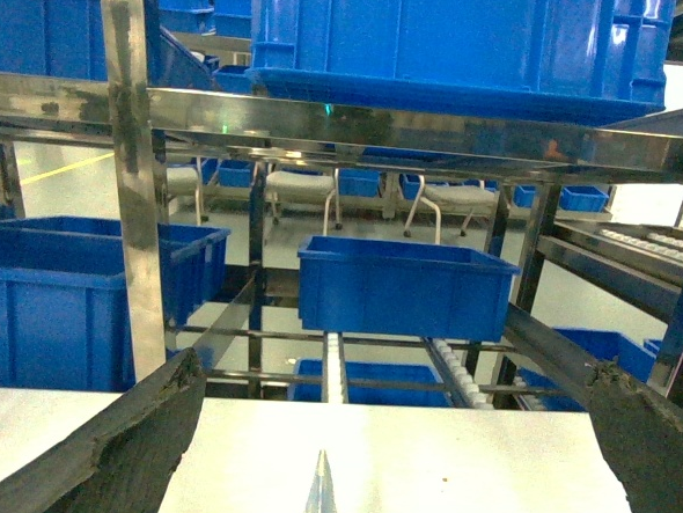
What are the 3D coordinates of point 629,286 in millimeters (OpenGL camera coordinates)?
(528, -56, -829)

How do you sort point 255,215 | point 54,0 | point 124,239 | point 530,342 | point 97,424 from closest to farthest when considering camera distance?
point 97,424 → point 124,239 → point 54,0 → point 530,342 → point 255,215

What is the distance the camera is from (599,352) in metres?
1.504

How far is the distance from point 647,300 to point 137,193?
813 millimetres

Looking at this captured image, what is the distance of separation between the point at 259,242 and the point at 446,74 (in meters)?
0.868

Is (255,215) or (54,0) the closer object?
(54,0)

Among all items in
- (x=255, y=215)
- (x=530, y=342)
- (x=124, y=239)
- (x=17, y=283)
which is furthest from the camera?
(x=255, y=215)

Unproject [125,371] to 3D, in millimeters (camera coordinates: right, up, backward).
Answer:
(-300, -160, -646)

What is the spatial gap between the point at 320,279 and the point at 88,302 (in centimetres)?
46.7

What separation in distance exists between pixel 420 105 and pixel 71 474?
45.5 cm

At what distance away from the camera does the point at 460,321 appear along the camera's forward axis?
100.5cm

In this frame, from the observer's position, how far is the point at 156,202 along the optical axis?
18.88 inches

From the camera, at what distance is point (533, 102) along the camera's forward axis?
439mm

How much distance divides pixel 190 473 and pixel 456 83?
45.6 centimetres

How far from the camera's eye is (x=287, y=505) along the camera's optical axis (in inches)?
17.10

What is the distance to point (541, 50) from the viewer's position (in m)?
0.422

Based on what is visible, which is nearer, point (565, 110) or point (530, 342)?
point (565, 110)

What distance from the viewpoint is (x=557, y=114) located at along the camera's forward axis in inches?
18.16

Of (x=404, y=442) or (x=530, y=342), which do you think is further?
(x=530, y=342)

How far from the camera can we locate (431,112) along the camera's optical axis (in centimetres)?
47.5

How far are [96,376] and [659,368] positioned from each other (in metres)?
0.755

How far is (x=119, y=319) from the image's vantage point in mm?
619

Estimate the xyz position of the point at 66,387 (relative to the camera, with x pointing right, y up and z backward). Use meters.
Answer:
(-0.367, -0.175, -0.621)
